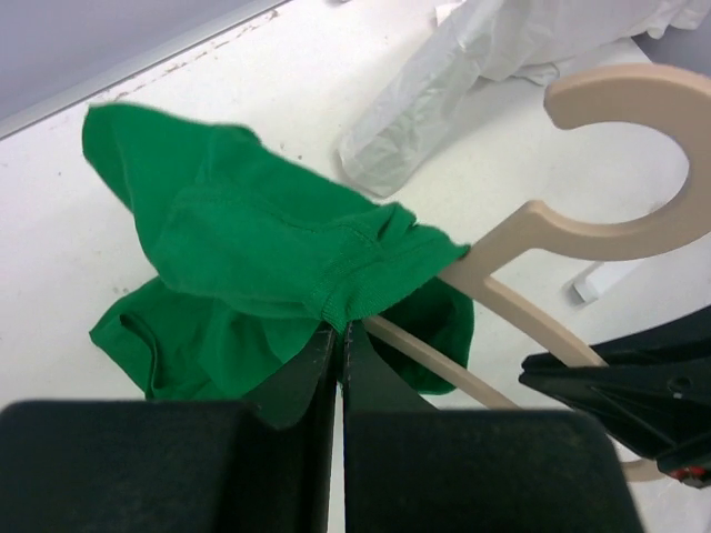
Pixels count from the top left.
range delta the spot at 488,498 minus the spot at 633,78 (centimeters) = -9
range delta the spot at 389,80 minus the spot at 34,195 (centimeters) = 8
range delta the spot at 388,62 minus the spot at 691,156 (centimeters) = 47
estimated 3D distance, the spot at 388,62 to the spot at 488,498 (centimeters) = 64
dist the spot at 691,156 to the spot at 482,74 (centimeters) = 48
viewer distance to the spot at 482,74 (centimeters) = 55
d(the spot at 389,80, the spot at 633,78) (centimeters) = 52
